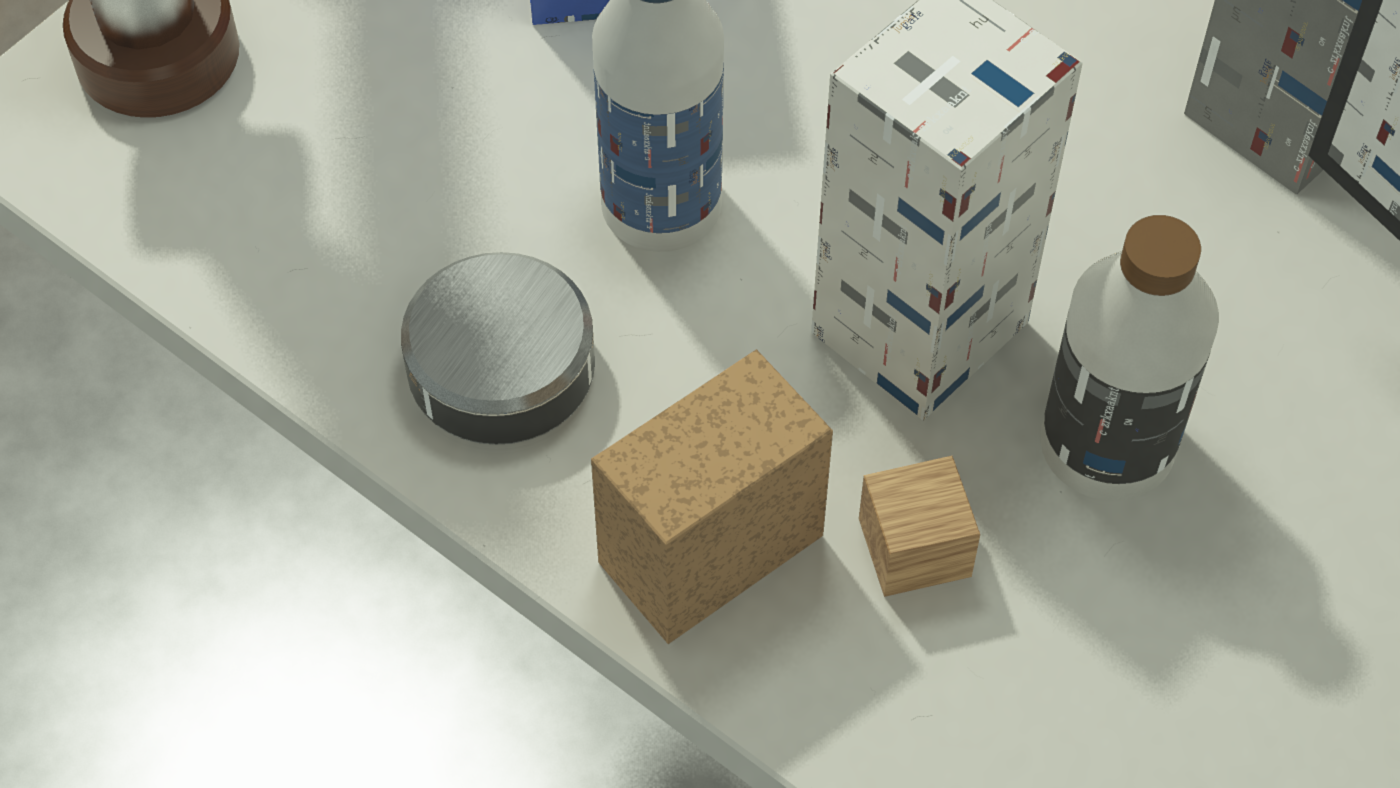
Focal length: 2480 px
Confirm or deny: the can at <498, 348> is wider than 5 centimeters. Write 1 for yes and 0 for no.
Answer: 1
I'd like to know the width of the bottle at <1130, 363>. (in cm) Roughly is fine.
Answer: 6
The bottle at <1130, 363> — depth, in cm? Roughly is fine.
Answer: 100
